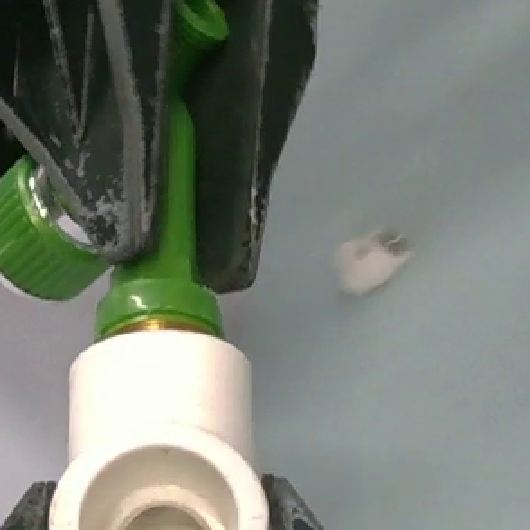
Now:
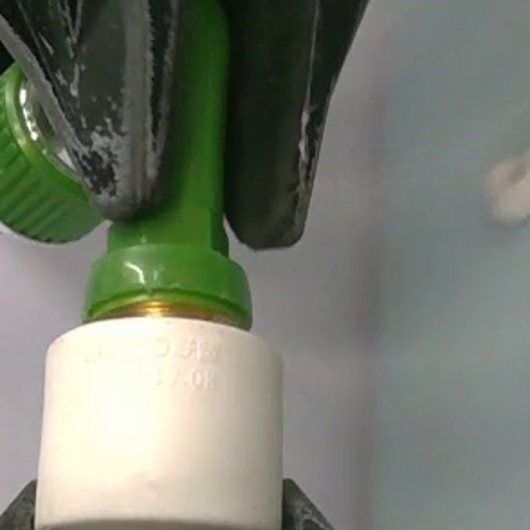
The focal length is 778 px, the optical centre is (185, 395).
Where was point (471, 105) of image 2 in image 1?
[328, 189]
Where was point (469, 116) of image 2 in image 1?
[326, 199]
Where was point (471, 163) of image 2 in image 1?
[327, 240]
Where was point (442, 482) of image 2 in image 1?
hidden
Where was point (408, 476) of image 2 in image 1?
hidden
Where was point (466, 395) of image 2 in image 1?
[316, 448]
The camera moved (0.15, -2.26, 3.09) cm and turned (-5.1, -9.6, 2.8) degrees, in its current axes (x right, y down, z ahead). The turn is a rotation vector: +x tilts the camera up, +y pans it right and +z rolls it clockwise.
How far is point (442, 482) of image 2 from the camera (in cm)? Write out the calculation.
Same point in image 1: hidden, so can't triangulate
Depth by eye: about 68.2 cm
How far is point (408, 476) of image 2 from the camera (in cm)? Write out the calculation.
Same point in image 1: hidden, so can't triangulate
Depth by eye: about 72.9 cm
